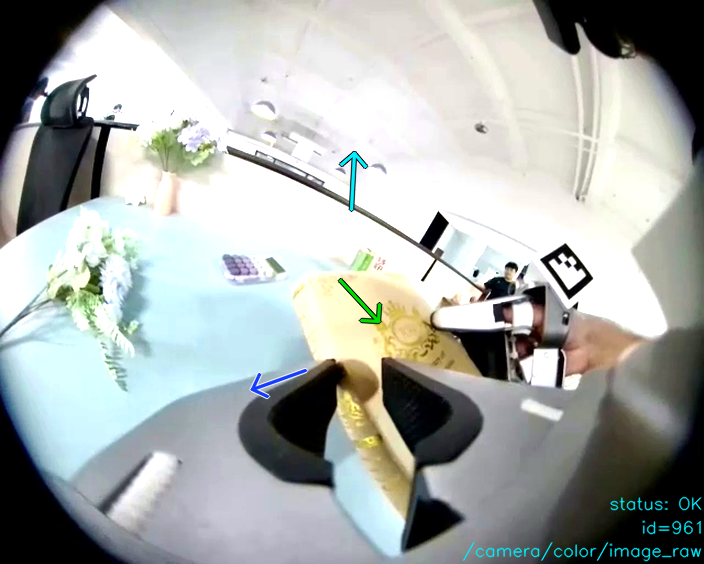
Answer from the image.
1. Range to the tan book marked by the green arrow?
12.8 cm.
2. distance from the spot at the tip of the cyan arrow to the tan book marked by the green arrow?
595.9 cm.
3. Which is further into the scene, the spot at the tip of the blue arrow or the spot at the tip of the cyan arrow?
The spot at the tip of the cyan arrow.
